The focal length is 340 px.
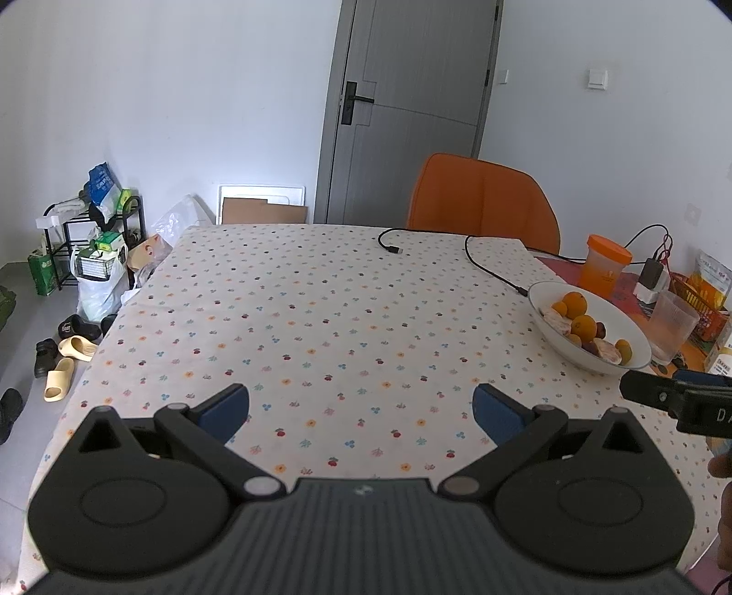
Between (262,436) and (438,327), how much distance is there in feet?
0.760

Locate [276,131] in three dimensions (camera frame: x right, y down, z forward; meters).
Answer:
(-0.431, -0.867, 1.492)

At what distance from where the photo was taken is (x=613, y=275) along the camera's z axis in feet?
1.669

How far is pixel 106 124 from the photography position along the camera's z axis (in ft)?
4.014

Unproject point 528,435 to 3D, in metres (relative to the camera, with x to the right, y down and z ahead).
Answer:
(0.042, 0.033, 0.076)

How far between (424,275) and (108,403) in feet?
1.396

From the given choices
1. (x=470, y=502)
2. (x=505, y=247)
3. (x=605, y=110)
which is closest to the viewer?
(x=470, y=502)

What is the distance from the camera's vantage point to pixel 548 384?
31.5 cm

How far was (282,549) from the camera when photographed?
4.2cm

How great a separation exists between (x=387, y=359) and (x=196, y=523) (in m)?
0.284

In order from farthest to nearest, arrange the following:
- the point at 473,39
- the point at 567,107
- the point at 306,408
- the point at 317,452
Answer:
the point at 473,39 > the point at 567,107 > the point at 306,408 > the point at 317,452

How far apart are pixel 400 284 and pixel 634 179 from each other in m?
0.940

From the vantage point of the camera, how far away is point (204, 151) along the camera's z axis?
1.461 metres

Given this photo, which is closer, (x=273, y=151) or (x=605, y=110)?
(x=605, y=110)

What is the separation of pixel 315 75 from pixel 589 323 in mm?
1612

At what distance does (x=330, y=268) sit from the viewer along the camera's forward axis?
1.531ft

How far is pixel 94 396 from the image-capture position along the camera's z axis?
0.214 m

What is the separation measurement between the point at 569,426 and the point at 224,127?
179.0 centimetres

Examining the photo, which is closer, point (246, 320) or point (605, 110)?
point (246, 320)

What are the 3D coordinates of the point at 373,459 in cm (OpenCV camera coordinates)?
(0.7, 10.8, 22.5)

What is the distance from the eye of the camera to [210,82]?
4.189 feet

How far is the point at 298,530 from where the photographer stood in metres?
0.047

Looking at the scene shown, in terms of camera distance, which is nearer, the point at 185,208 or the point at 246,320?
the point at 246,320
